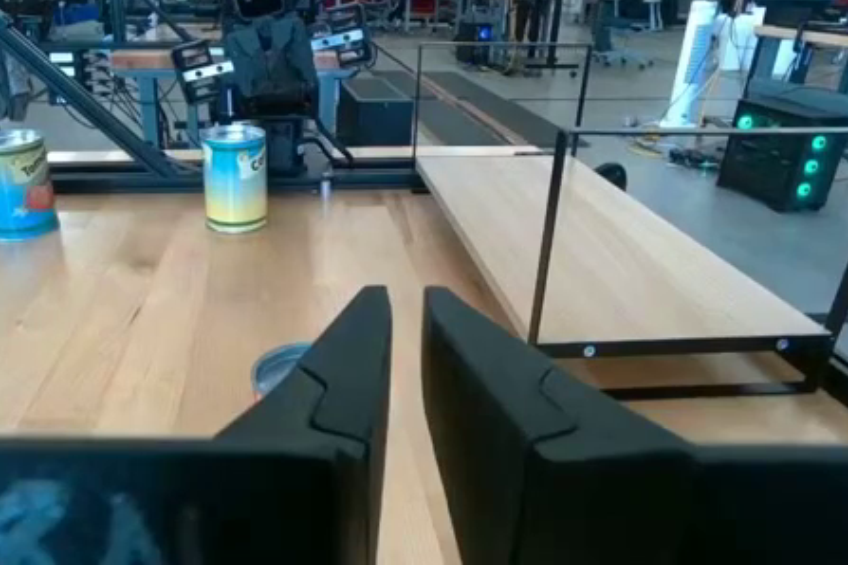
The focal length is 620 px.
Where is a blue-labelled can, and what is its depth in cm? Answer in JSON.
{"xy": [234, 141], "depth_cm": 61.6}
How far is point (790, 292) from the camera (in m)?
2.328
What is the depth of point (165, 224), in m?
0.663
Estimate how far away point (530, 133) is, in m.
4.383
